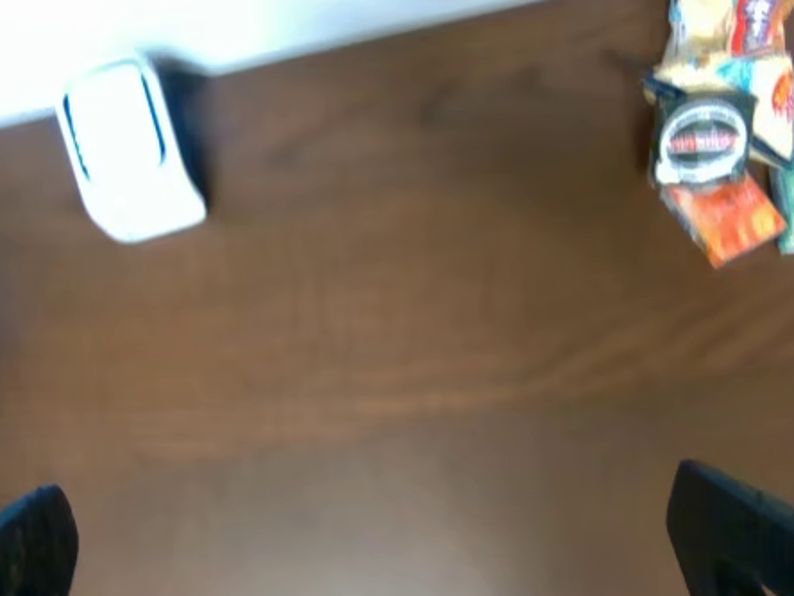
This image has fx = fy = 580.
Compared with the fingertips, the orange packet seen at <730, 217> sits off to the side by 27.5 cm right.
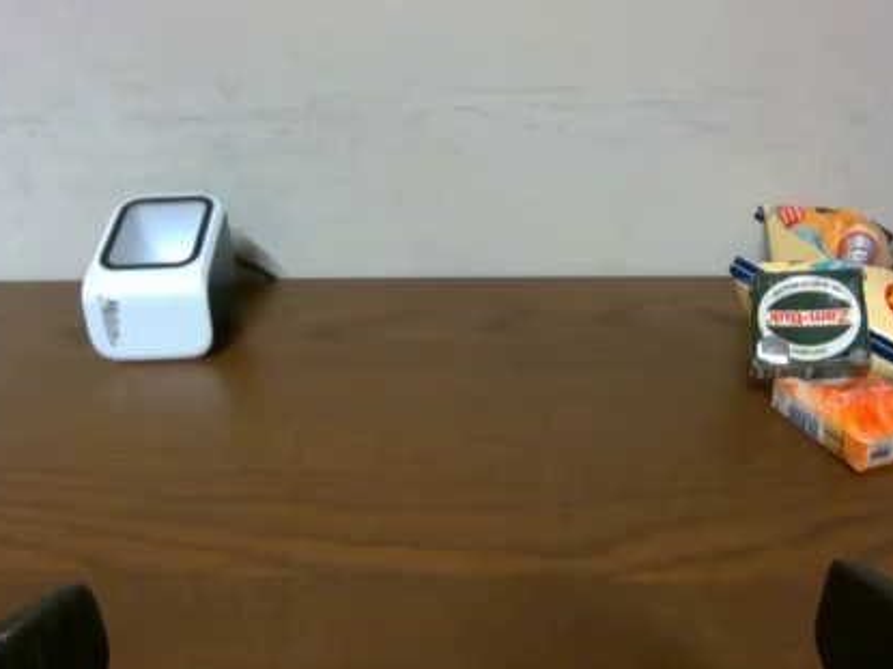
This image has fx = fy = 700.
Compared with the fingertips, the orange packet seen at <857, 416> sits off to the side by 22.2 cm right.
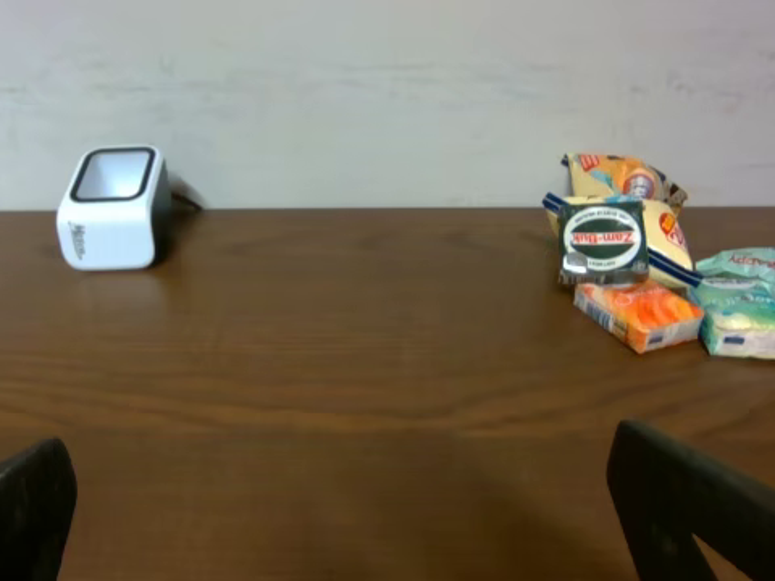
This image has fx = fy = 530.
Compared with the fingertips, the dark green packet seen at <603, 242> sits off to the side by 21.4 cm right.
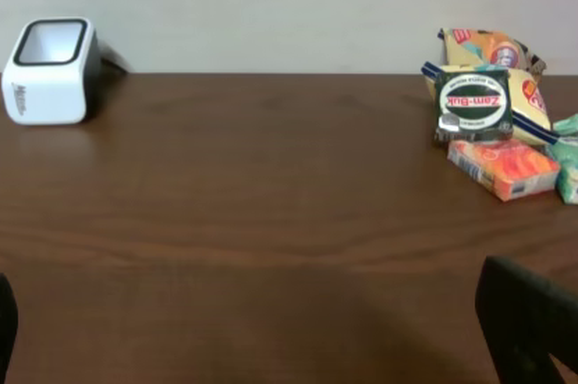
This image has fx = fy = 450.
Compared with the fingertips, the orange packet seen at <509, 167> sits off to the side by 22.5 cm right.
